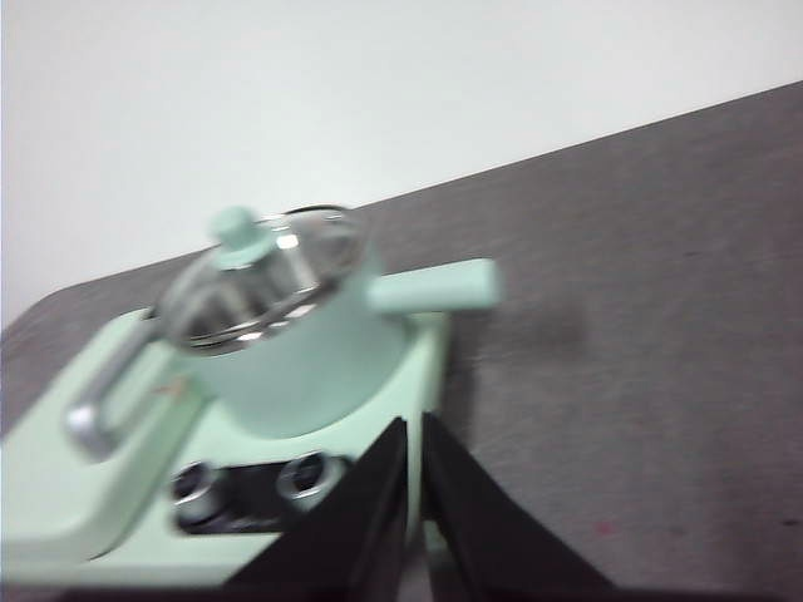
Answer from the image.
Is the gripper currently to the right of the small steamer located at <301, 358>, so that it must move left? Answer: Yep.
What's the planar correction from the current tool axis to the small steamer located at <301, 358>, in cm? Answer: 6.9 to the left, 8.9 down
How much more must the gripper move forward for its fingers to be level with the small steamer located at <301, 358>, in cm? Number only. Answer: 20.9
